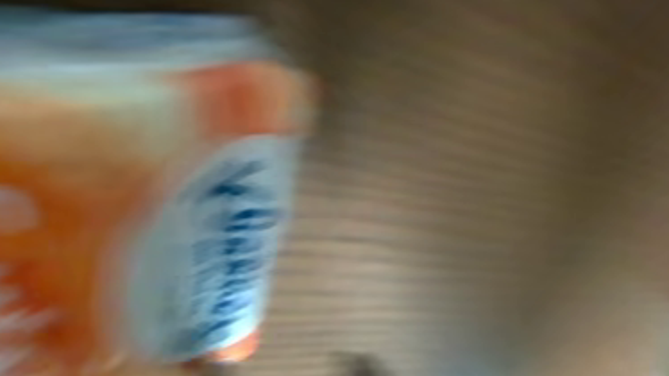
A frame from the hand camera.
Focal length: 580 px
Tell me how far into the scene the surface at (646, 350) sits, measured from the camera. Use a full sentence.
From the viewpoint of this photo, the surface at (646, 350) is 31.7 cm away.
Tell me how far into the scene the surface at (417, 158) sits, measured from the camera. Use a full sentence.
From the viewpoint of this photo, the surface at (417, 158) is 13.1 cm away.
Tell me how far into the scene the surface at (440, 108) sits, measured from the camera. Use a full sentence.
From the viewpoint of this photo, the surface at (440, 108) is 12.6 cm away.
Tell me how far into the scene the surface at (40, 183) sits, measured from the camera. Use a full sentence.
From the viewpoint of this photo, the surface at (40, 183) is 6.1 cm away.
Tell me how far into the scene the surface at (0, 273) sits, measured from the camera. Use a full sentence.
From the viewpoint of this photo, the surface at (0, 273) is 6.1 cm away.
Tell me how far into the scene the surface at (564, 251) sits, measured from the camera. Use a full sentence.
From the viewpoint of this photo, the surface at (564, 251) is 19.8 cm away.
